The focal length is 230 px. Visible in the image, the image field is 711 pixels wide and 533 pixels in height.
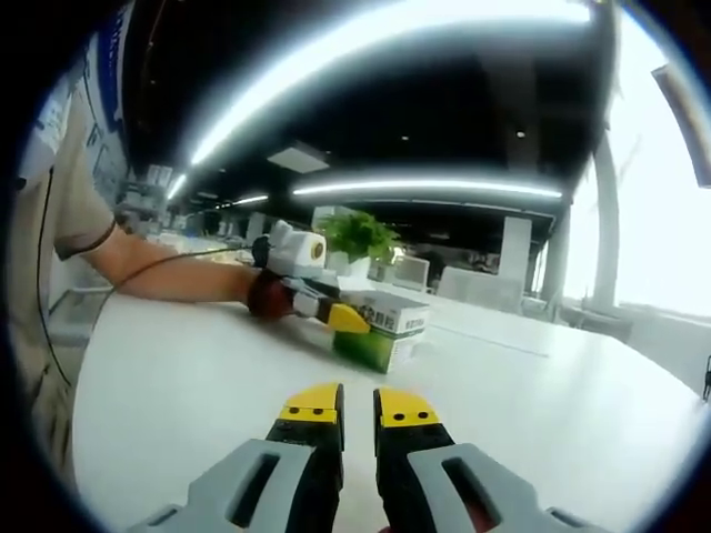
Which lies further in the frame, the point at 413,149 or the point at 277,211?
the point at 277,211

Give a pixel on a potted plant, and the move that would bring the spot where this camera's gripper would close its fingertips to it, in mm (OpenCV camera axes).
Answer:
(356, 235), offset (-55, -205, 795)

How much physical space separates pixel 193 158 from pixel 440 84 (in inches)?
181.46

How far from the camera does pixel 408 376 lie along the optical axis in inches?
9.42

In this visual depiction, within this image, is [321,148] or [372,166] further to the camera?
[372,166]

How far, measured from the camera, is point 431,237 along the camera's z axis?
487.9 centimetres

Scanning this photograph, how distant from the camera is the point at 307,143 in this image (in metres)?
3.32

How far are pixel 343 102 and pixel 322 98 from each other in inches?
10.60

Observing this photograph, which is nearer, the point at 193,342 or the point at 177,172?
the point at 193,342

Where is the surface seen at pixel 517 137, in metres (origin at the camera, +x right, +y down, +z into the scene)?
(1.910, -1.744, 2.174)

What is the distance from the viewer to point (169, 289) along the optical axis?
0.27m

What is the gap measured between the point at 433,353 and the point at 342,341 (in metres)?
0.14

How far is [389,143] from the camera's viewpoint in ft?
10.21

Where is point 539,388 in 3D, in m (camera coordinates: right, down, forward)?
(0.219, 0.146, 0.214)

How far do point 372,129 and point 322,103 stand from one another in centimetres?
80.0

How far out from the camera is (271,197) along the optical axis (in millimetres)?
5038

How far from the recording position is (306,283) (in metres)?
0.34

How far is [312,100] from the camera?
2286 millimetres
